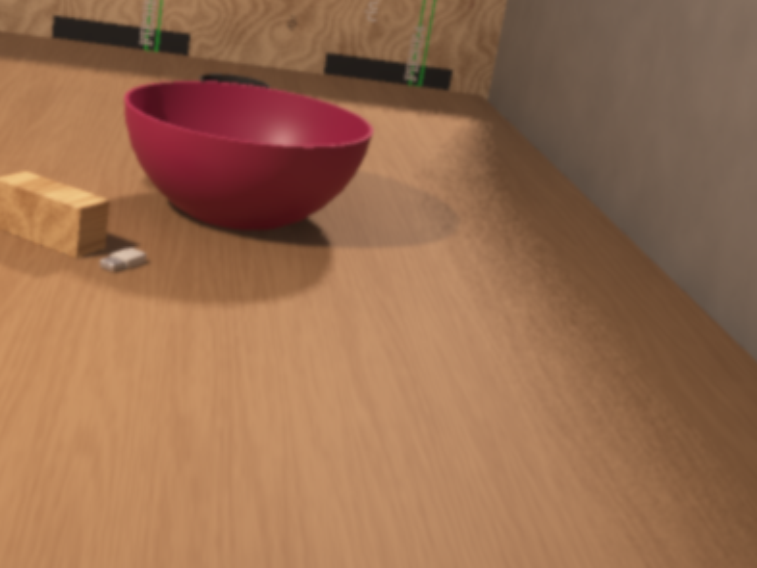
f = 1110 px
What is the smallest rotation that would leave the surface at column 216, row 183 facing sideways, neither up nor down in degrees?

25°.

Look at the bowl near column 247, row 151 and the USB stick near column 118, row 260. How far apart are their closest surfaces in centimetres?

7.2 centimeters.

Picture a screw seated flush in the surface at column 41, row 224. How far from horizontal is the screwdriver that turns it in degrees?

0°.

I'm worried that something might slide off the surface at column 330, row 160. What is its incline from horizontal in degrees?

81°.

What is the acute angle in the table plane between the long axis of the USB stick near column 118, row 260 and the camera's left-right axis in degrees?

61°.

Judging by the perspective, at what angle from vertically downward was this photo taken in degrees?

69°.

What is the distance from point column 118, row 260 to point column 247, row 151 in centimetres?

12.1 centimeters.

